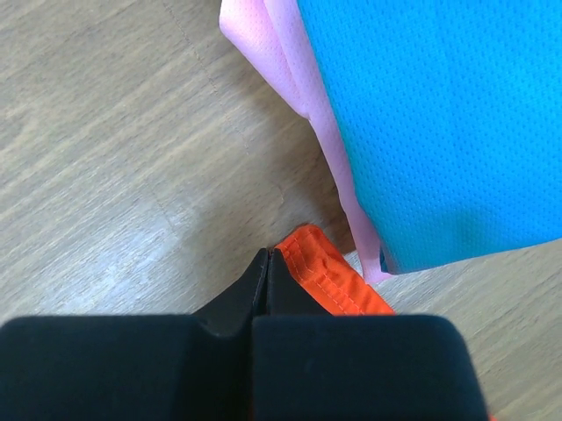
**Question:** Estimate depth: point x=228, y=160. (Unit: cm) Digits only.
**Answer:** 15.0

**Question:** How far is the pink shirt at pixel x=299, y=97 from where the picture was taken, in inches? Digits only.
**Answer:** 4.3

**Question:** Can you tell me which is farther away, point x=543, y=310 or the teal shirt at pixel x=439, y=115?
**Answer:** point x=543, y=310

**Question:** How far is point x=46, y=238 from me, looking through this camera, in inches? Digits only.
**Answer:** 5.7

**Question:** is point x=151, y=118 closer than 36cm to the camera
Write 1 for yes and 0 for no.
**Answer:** 1

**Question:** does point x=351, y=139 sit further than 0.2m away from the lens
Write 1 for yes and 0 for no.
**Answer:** 0

